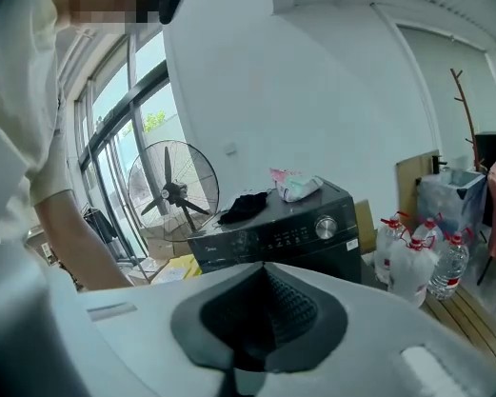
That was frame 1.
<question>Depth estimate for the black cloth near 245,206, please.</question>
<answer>Approximately 593 mm</answer>
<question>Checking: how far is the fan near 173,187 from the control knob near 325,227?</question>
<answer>Approximately 996 mm</answer>
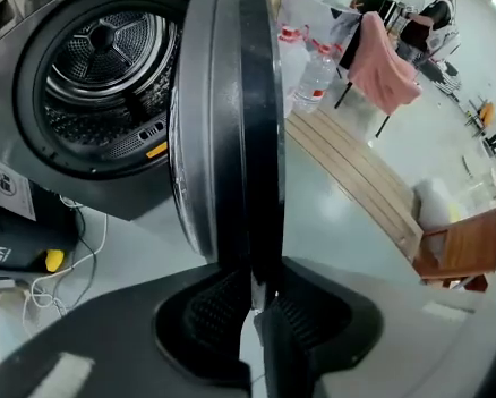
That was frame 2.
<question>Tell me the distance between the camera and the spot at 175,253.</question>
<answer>Approximately 614 mm</answer>
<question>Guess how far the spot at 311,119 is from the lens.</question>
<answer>Approximately 1092 mm</answer>
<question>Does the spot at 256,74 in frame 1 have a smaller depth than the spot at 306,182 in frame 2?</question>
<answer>No</answer>
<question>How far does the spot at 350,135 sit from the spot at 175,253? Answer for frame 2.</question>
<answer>Approximately 1346 mm</answer>
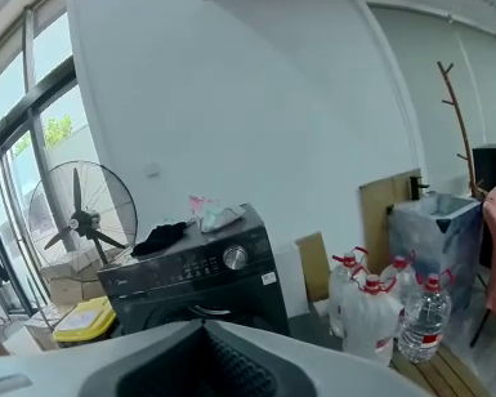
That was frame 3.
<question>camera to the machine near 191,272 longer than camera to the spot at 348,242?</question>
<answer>No</answer>
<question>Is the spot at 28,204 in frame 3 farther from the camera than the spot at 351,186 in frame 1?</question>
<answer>Yes</answer>
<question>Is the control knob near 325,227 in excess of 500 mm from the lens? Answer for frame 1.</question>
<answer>No</answer>
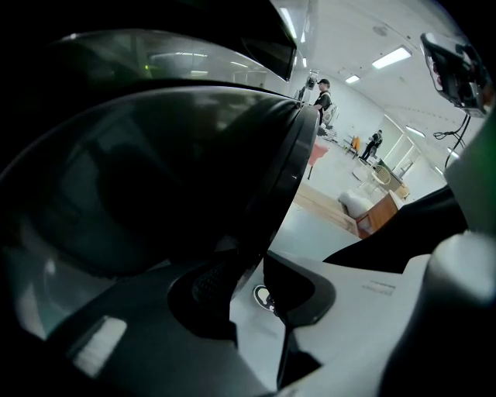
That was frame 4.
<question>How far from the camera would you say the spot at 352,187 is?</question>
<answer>Approximately 2006 mm</answer>
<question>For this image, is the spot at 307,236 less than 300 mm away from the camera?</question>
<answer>No</answer>
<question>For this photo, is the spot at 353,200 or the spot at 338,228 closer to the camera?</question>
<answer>The spot at 338,228</answer>
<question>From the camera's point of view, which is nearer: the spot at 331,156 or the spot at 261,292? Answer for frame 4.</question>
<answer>The spot at 261,292</answer>
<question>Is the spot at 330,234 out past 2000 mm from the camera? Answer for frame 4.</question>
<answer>No</answer>
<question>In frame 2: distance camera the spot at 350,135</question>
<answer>Approximately 1102 mm</answer>
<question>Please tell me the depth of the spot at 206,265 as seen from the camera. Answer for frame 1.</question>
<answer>Approximately 520 mm</answer>
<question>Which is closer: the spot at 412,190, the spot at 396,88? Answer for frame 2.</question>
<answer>The spot at 396,88</answer>
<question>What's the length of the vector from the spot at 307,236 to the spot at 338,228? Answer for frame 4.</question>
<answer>Approximately 368 mm</answer>
